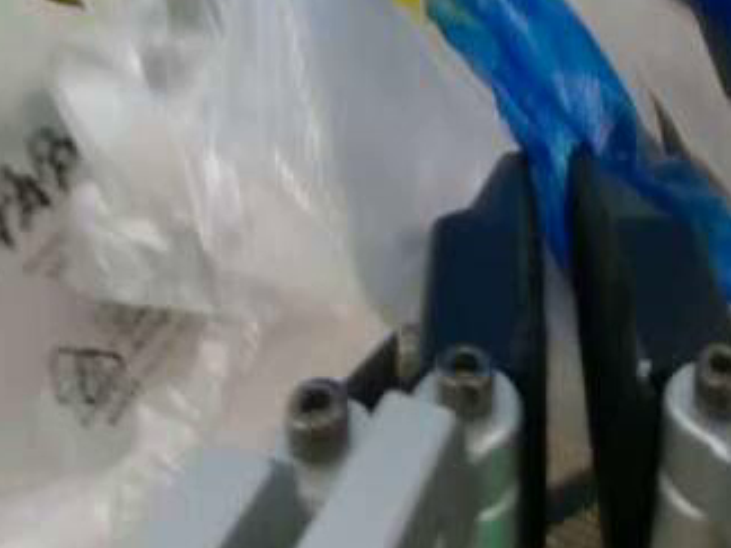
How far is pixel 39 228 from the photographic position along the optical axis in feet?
0.902

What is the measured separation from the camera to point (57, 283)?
11.28 inches

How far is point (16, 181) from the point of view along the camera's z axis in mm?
264

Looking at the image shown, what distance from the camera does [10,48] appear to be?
247 millimetres

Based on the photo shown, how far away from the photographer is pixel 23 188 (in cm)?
26.6

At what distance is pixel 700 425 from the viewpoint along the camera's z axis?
8.3cm
